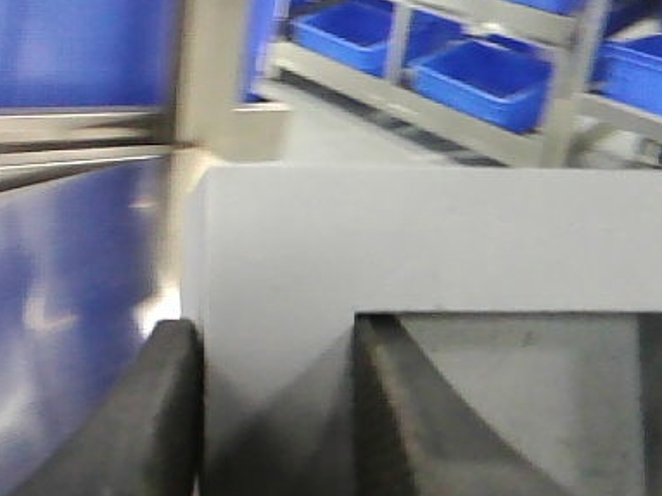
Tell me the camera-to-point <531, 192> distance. 0.120 m.
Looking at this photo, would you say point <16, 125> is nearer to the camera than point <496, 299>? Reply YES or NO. NO.
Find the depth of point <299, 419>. 0.115 m.
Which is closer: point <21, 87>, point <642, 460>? Point <642, 460>.
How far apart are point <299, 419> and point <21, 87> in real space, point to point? 0.725 m.
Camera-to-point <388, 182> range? 0.115 m.
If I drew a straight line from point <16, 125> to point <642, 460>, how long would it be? 0.681 m.
